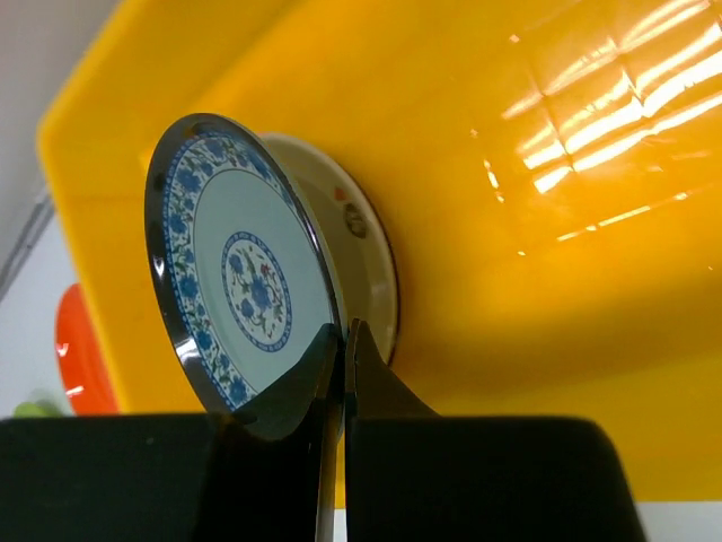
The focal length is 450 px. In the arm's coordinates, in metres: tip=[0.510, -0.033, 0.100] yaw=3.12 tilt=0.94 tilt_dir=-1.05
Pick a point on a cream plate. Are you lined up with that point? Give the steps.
Cream plate: pixel (368, 265)
Going straight down, the gripper lands at: (439, 301)
Gap right in the image ≈ -0.025 m
Gap up in the image ≈ 0.016 m
Image right, in the arm's axes = (cos(yaw), sin(yaw)) = (cos(3.12), sin(3.12)) = (-1.000, 0.022)
Image up, in the arm's axes = (-sin(yaw), cos(yaw)) = (-0.022, -1.000)
Move = gap right · image right + gap up · image up = -0.025 · (-1.000, 0.022) + 0.016 · (-0.022, -1.000) = (0.025, -0.017) m
New position = tip + move = (0.510, -0.033) + (0.025, -0.017) = (0.535, -0.050) m
Length of the move = √(0.025² + (-0.017)²) = 0.030 m
Lined up (within 0.02 m)? 0.030 ≥ 0.02, so no
